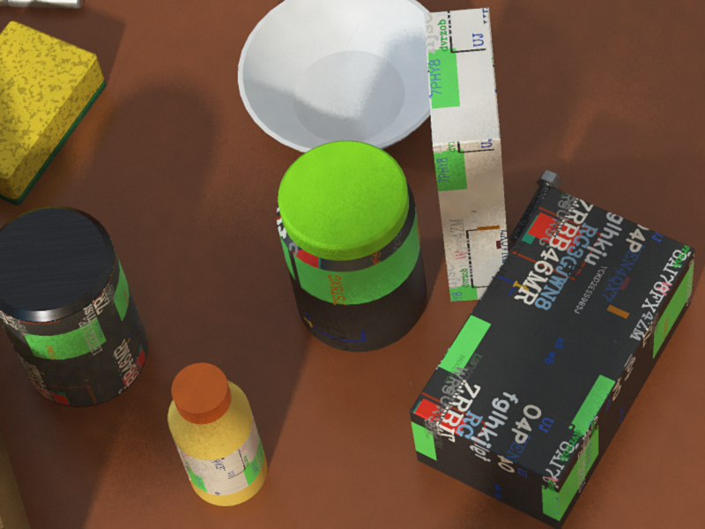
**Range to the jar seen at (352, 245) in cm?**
111.0 centimeters

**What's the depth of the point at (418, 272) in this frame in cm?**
117.6 centimeters

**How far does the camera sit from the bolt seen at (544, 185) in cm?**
124.4 centimeters

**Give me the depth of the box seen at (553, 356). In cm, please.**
112.4 centimeters

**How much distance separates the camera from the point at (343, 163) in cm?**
113.7 centimeters

